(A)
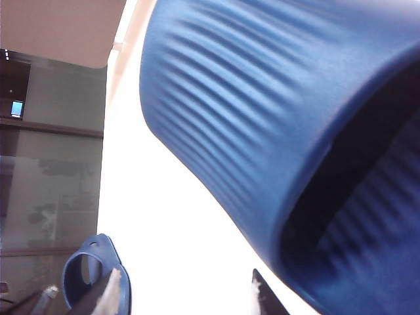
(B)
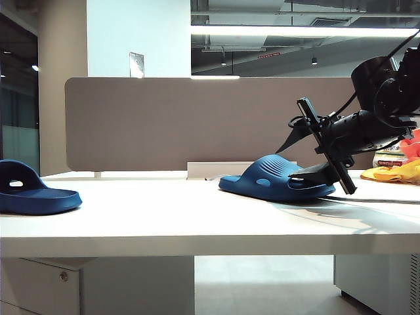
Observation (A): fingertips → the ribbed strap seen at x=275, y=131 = 53 mm.
